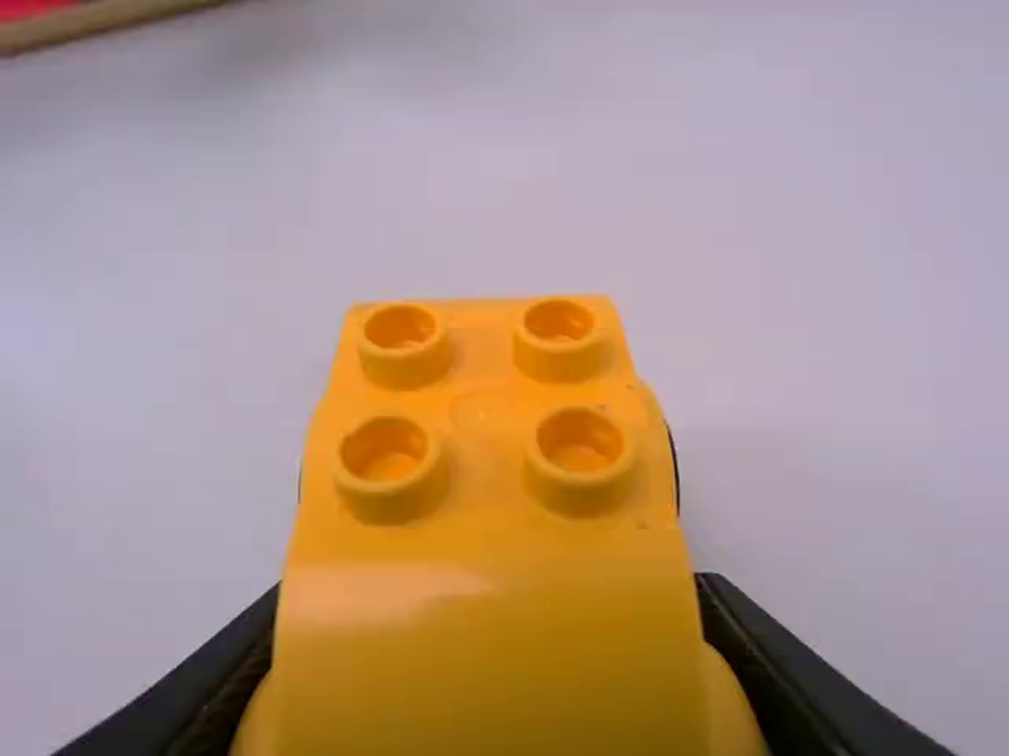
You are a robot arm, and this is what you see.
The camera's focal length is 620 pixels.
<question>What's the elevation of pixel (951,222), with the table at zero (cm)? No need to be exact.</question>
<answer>0 cm</answer>
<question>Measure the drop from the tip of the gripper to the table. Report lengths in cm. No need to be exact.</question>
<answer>3 cm</answer>
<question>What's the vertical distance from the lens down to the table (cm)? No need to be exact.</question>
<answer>13 cm</answer>
